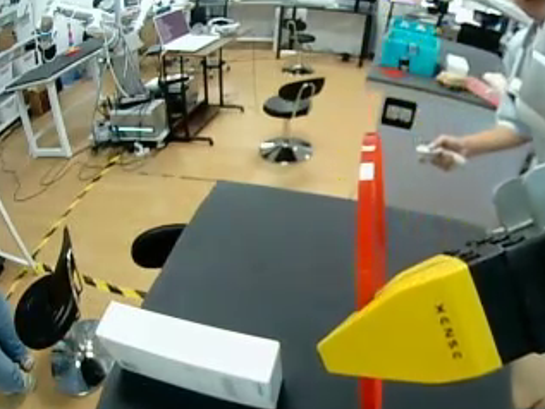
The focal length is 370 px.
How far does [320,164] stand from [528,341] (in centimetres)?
248.5

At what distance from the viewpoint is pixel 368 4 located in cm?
391.9

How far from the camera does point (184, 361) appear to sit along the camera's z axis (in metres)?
0.44

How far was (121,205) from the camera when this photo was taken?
7.260 feet

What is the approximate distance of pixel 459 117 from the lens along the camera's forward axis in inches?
61.03

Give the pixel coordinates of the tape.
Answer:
[368,246]

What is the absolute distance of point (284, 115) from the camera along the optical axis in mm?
2266

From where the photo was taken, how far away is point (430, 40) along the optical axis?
194.4 centimetres

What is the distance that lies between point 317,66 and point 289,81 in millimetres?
685

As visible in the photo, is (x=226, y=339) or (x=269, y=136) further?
(x=269, y=136)

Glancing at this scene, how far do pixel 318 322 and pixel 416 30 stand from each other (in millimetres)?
2304

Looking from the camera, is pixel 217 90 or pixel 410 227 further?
pixel 217 90

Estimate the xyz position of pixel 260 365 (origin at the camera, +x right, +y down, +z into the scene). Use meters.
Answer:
(-0.022, 0.200, 0.433)

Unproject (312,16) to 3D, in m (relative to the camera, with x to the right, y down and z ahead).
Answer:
(0.343, -2.480, 4.330)

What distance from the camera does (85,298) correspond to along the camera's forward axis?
1.64 meters

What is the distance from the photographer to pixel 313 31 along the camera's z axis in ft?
14.62

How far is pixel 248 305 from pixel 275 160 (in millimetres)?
1957

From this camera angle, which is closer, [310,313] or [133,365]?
[133,365]
